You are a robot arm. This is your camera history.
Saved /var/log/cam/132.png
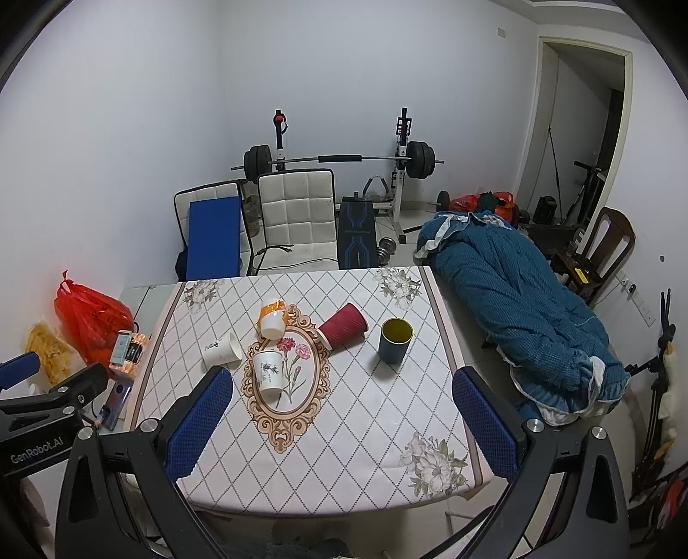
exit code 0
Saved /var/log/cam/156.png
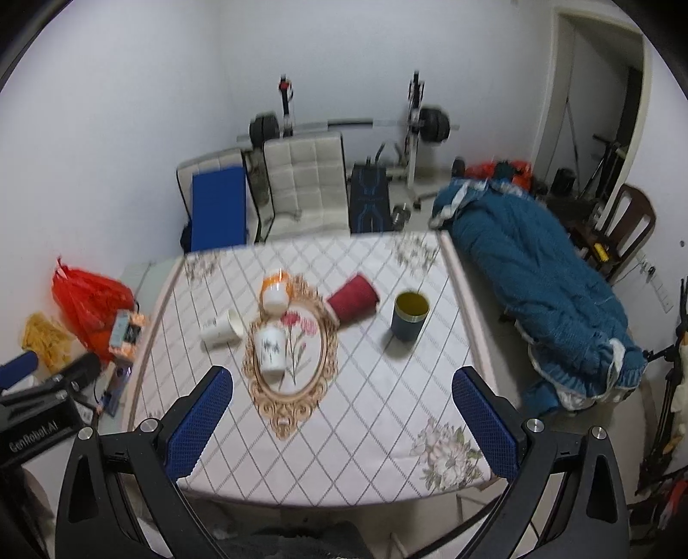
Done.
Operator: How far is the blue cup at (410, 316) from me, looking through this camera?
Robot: 0.510 m
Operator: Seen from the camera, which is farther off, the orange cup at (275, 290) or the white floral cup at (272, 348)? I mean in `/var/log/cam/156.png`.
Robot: the orange cup
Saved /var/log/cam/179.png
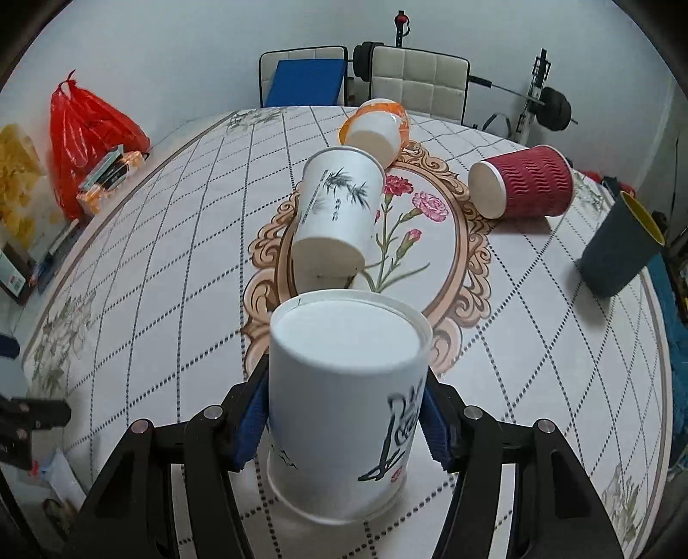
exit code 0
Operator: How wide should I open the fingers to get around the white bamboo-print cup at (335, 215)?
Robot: 0.059 m
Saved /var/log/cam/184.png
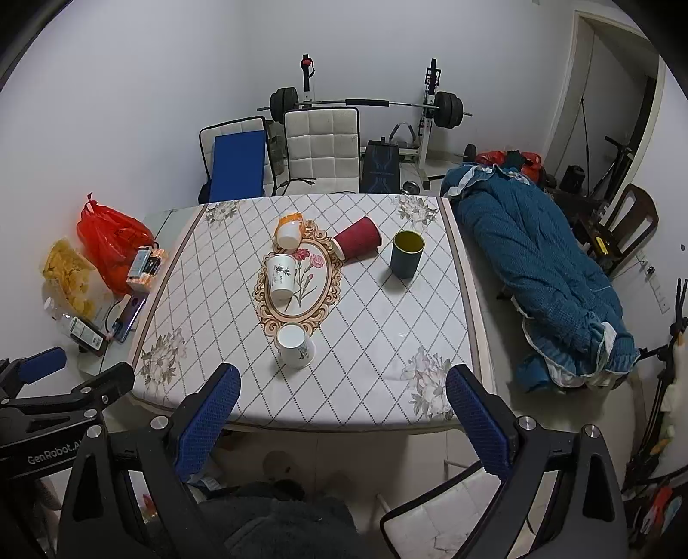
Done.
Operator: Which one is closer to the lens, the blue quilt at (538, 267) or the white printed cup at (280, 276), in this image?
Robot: the white printed cup
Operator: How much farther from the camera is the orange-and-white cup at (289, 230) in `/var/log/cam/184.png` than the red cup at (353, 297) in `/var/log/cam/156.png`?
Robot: 0.098 m
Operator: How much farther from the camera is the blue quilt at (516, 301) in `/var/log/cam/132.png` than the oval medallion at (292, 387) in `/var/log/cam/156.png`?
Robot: 0.693 m
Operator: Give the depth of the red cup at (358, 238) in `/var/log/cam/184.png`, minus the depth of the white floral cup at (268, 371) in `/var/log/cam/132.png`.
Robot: 0.090 m
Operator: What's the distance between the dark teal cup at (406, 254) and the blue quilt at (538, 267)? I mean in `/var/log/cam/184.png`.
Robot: 0.996 m
